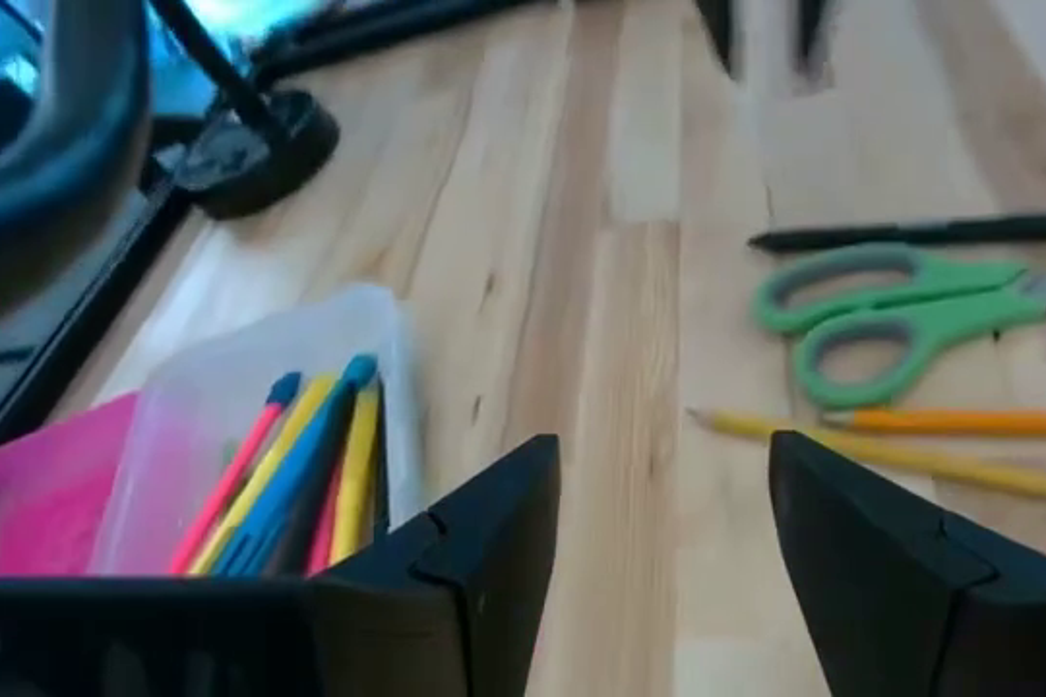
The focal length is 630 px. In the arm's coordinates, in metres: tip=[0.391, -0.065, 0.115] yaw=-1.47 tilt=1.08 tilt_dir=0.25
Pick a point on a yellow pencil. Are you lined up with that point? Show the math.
Yellow pencil: pixel (1004, 477)
Where the gripper would land, going straight down: (747, 654)
Offset right in the picture ≈ 0.089 m
Offset up in the picture ≈ 0.044 m
Picture right, in the arm's axes = (cos(yaw), sin(yaw)) = (cos(-1.47), sin(-1.47)) = (0.101, -0.995)
Picture up, in the arm's axes = (-sin(yaw), cos(yaw)) = (0.995, 0.101)
Move = offset right × picture right + offset up × picture up = 0.089 × (0.101, -0.995) + 0.044 × (0.995, 0.101) = (0.053, -0.084) m
New position = tip + move = (0.391, -0.065) + (0.053, -0.084) = (0.444, -0.149) m
Length of the move = √(0.053² + (-0.084)²) = 0.099 m
Lined up (within 0.02 m)? 0.099 ≥ 0.02, so no
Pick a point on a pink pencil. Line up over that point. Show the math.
Pink pencil: pixel (285, 388)
Where the gripper would land, going straight down: (747, 654)
Offset right in the picture ≈ -0.210 m
Offset up in the picture ≈ 0.137 m
Picture right, in the arm's axes = (cos(yaw), sin(yaw)) = (cos(-1.47), sin(-1.47)) = (0.101, -0.995)
Picture up, in the arm's axes = (-sin(yaw), cos(yaw)) = (0.995, 0.101)
Move = offset right × picture right + offset up × picture up = -0.210 × (0.101, -0.995) + 0.137 × (0.995, 0.101) = (0.115, 0.223) m
New position = tip + move = (0.391, -0.065) + (0.115, 0.223) = (0.506, 0.158) m
Length of the move = √(0.115² + 0.223²) = 0.251 m
Lined up before the move (within 0.02 m)? 0.251 ≥ 0.02, so no
